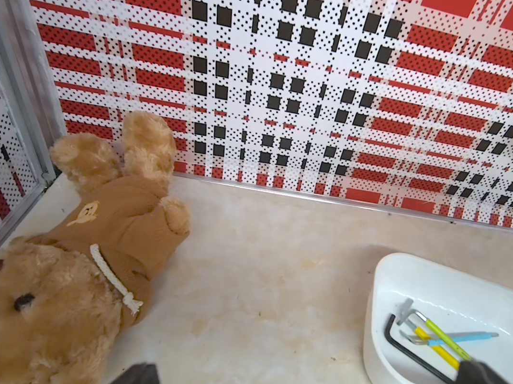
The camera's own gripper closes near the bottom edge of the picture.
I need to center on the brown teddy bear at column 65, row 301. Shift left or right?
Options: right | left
left
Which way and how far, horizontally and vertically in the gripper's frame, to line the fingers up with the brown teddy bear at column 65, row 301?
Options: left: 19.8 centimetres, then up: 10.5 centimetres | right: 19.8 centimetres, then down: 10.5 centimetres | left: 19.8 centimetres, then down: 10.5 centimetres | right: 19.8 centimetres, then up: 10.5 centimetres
left: 19.8 centimetres, then down: 10.5 centimetres
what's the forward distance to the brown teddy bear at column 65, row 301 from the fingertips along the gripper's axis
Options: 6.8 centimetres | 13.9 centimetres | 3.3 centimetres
13.9 centimetres
